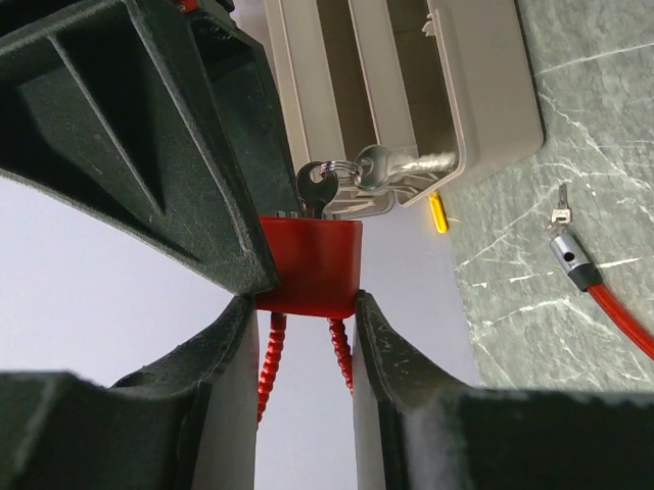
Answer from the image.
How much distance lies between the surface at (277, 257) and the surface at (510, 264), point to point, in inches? I get 20.3 inches.
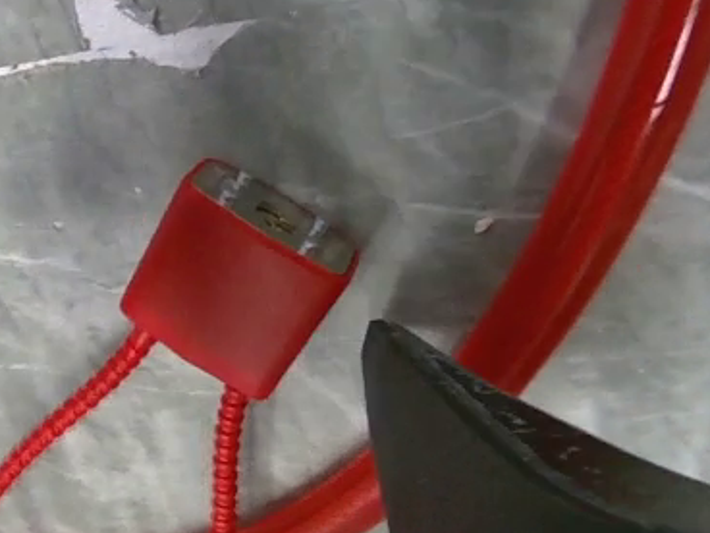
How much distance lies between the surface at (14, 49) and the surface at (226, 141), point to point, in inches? I get 1.8 inches.
